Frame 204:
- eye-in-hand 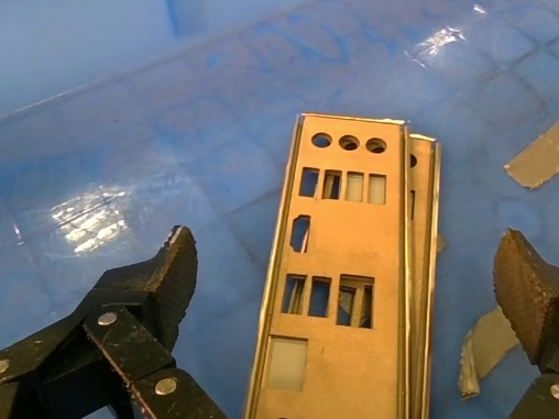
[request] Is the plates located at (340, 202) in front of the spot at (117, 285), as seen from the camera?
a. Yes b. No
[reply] b. No
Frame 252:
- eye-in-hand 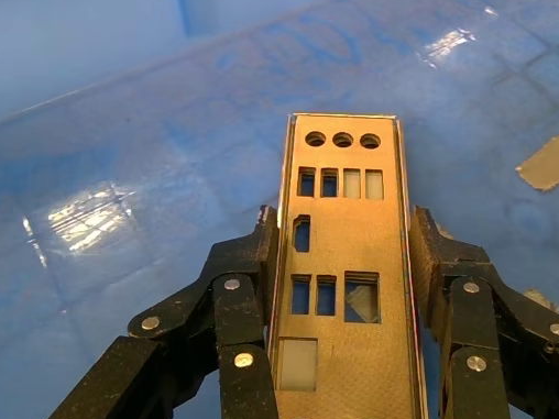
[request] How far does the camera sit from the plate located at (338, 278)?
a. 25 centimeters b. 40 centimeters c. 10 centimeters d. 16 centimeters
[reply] d. 16 centimeters
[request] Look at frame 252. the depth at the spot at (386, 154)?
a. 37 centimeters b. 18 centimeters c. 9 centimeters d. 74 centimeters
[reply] b. 18 centimeters
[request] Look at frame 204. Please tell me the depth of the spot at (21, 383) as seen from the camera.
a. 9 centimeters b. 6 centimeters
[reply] a. 9 centimeters
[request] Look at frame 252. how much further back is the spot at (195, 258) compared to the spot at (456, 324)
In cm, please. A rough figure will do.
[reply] 7 centimeters
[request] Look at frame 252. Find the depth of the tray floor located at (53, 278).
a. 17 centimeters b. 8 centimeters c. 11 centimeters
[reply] a. 17 centimeters
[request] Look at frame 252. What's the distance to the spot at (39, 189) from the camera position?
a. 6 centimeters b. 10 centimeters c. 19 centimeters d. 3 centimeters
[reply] c. 19 centimeters
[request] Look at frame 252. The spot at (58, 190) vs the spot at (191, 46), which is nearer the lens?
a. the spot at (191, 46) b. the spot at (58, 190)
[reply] b. the spot at (58, 190)
